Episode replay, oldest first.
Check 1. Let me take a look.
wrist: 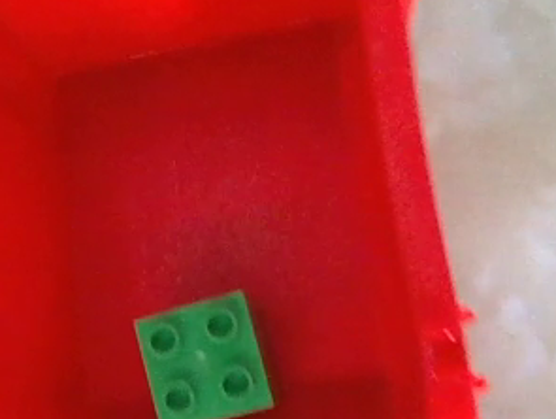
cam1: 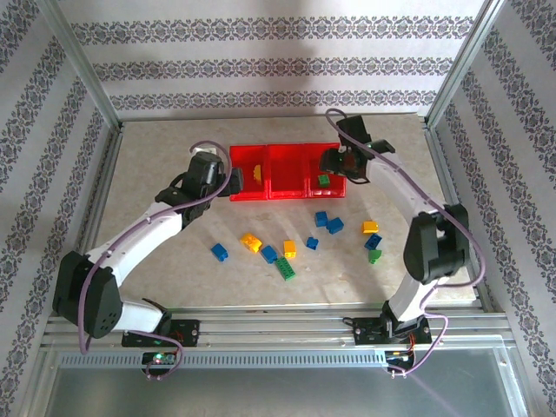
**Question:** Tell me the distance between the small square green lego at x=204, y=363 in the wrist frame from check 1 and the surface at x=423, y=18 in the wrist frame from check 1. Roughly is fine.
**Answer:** About 5 in.

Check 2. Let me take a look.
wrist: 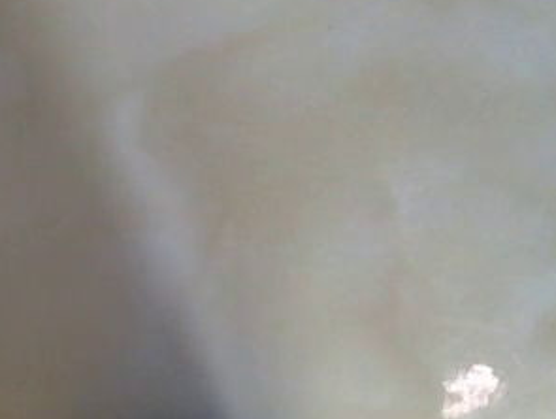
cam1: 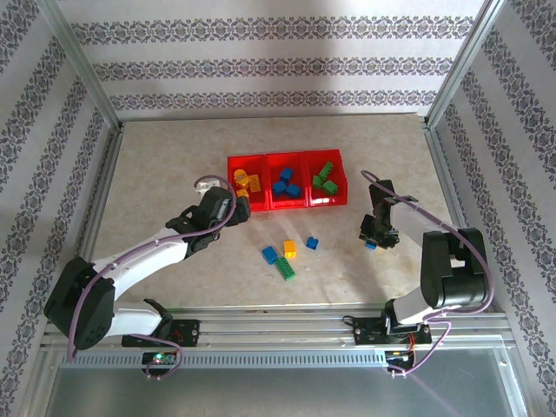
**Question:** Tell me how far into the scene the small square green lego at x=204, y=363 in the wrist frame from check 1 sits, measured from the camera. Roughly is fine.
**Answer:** About 8 in.

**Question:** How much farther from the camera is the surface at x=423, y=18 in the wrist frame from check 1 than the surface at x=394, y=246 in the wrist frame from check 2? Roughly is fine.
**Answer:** 7 in.

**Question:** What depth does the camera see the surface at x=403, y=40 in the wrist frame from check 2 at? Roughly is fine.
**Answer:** About 3 in.

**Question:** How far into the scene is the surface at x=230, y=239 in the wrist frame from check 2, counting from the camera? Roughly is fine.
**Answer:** About 3 in.

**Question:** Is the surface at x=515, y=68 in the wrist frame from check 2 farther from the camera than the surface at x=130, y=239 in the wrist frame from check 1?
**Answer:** Nope.

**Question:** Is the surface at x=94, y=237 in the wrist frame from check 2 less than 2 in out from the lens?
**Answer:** Nope.

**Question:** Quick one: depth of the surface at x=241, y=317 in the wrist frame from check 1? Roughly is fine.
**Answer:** About 8 in.

